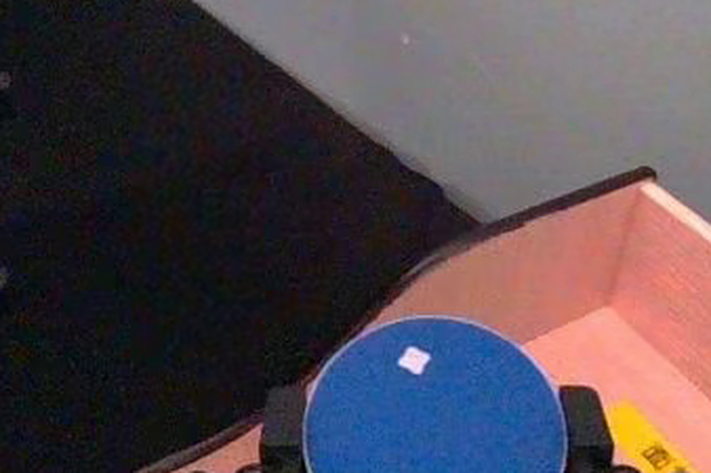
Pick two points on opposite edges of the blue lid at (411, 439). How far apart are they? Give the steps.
Actual size ≈ 4.6 cm
Edge pixels: (303, 439), (564, 439)
Apparent size = 564 − 303 = 261 px
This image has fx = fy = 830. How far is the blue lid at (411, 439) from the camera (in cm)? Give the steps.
Depth = focal length × actual size / apparent size = 830 × 4.6 / 261 = 14.6 cm
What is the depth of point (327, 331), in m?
0.392
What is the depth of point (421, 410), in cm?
15.0
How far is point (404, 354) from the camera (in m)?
0.157
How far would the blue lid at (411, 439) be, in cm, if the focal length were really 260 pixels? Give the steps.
Depth = focal length × actual size / apparent size = 260 × 4.6 / 261 = 4.6 cm
